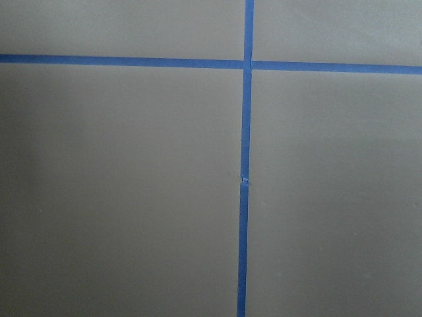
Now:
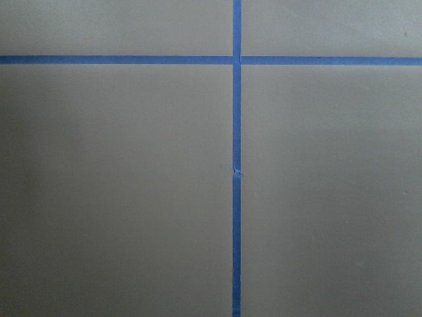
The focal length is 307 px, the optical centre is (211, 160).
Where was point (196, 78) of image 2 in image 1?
[205, 83]
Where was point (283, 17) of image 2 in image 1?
[296, 21]
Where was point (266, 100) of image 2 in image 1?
[276, 107]
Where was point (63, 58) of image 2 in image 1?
[68, 58]
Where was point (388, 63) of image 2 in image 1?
[402, 71]
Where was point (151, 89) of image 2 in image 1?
[159, 93]
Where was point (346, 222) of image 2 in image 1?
[354, 234]
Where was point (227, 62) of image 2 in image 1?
[238, 67]
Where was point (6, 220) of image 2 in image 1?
[6, 224]
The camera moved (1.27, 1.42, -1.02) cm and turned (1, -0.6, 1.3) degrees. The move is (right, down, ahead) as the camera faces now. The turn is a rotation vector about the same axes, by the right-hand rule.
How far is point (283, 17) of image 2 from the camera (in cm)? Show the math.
In image 1: (296, 21)
Lens distortion: small
Without the rotation = (296, 21) rotated by (-1, 0.6, -1.3) degrees = (296, 25)
Shift in x = 296 − 283 = 13 px
Pixels from centre = 296 − 211 = 85 px
Depth = (focal length × move right − pixels from centre × move ahead) / shift = (307 × 1.27 − 85 × (-1.02)) / 13 = (389.89 − (-86.7)) / 13 = 476.59 / 13 = 36.7 cm
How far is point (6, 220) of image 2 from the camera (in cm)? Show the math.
In image 1: (6, 224)
Lens distortion: small
Without the rotation = (6, 224) rotated by (-1, 0.6, -1.3) degrees = (11, 234)
Shift in y = 234 − 220 = 14 px
Pixels from centre = 234 − 160 = 74 px
Depth = (focal length × move down − pixels from centre × move ahead) / shift = (307 × 1.42 − 74 × (-1.02)) / 14 = (435.94 − (-75.48)) / 14 = 511.42 / 14 = 36.5 cm
